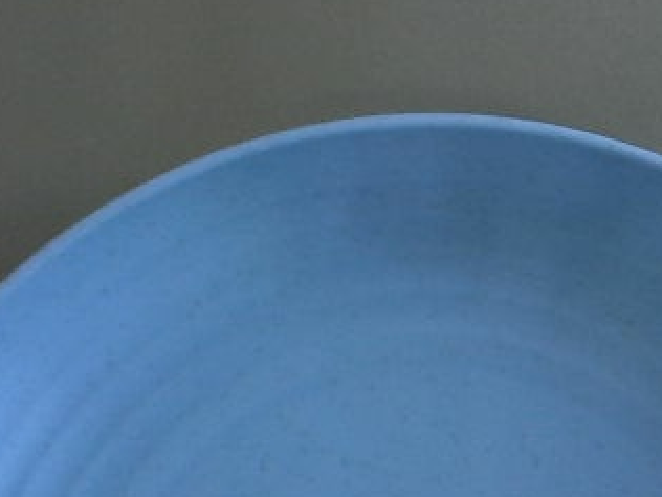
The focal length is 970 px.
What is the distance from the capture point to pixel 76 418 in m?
0.19

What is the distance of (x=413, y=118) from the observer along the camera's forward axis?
0.589 ft

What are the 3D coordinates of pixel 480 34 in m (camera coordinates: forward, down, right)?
(0.210, -0.047, 0.033)

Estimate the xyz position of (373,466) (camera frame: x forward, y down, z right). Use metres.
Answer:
(0.196, 0.043, 0.009)

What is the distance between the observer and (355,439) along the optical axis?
7.73 inches

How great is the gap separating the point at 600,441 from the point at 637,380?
0.01 metres

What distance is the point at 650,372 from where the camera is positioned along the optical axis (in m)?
0.19

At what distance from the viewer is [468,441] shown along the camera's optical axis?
0.640 feet

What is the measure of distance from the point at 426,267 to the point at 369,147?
0.03 m

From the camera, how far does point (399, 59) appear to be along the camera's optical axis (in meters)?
0.21

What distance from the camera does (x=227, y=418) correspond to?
0.20m

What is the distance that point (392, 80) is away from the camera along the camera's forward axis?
210 millimetres

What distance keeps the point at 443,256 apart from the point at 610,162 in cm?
3.8

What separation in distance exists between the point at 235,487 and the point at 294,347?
0.097 feet

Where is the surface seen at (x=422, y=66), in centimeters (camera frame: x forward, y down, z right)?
(21.0, -4.0, 2.0)

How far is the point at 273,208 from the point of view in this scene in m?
0.19

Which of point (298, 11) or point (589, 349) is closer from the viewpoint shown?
point (589, 349)

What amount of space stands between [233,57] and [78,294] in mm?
64

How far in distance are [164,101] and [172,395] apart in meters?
0.06

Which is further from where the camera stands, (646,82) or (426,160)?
(646,82)

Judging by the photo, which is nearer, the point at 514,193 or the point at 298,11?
the point at 514,193
